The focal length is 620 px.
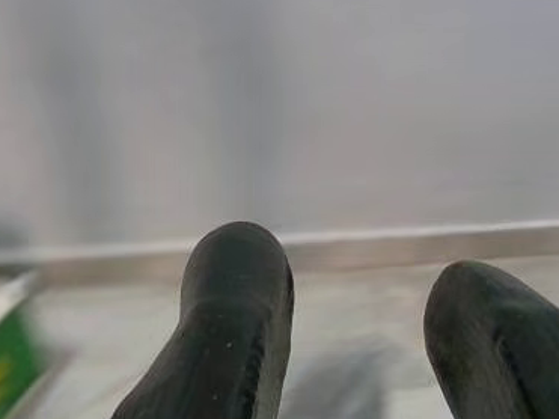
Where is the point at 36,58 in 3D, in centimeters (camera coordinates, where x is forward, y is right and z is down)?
(89.4, -33.8, -21.0)

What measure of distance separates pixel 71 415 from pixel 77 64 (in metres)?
0.525

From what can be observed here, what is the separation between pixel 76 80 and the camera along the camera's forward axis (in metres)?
0.916

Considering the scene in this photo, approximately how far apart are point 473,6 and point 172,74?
458mm

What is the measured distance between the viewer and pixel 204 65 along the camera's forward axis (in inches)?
36.37

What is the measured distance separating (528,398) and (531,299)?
1.8 centimetres

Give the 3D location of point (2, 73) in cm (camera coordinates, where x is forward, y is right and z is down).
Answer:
(89.9, -38.8, -19.0)

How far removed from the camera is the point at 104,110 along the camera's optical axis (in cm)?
94.5

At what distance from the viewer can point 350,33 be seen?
0.917 m

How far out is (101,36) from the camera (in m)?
0.888

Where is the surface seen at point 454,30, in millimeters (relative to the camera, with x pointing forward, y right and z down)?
(930, 266, -270)

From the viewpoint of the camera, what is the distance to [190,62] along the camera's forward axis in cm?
91.9

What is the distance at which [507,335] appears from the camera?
0.069 metres

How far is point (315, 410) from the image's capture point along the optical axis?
0.960 meters

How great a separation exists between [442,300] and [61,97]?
3.001 feet

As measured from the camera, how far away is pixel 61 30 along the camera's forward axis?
879 millimetres

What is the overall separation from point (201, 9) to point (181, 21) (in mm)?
33

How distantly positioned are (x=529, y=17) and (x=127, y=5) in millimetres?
593
